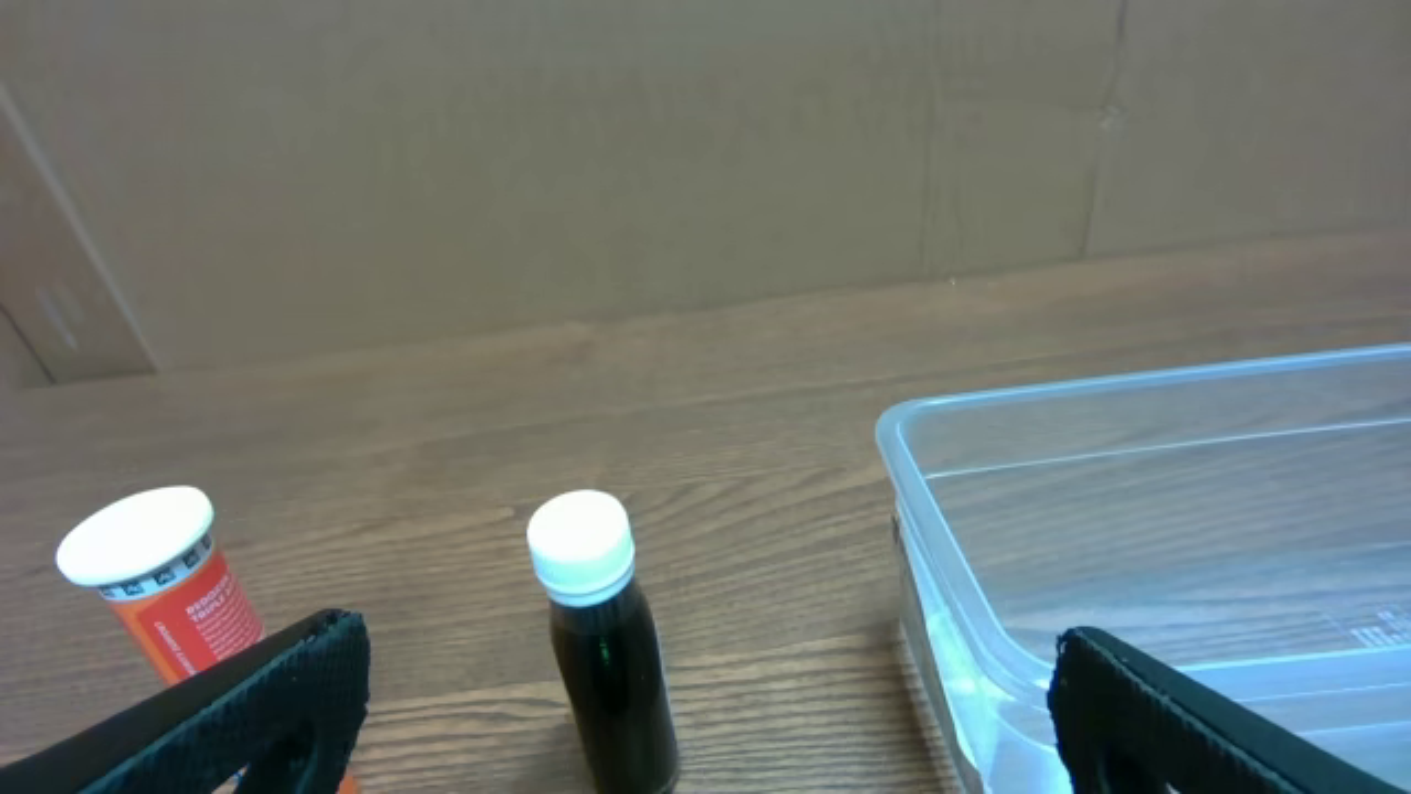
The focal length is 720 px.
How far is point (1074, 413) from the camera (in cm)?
27.1
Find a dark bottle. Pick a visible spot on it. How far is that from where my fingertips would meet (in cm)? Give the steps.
Where the fingertips would meet: pixel (701, 651), depth: about 9.5 cm
Dark bottle: pixel (580, 530), depth: about 20.7 cm
Forward = object depth - fingertip depth = 20.7 - 9.5 = 11.2 cm
Right of the fingertips: about -3.6 cm
Down from the fingertips: about 0.5 cm
Straight-line distance = sqrt(forward^2 + right^2 + down^2) = sqrt(11.2^2 + (-3.6)^2 + 0.5^2) = 11.8 cm
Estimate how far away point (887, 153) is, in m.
0.57
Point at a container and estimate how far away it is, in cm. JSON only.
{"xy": [1169, 508], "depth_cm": 34.6}
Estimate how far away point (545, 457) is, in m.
0.44
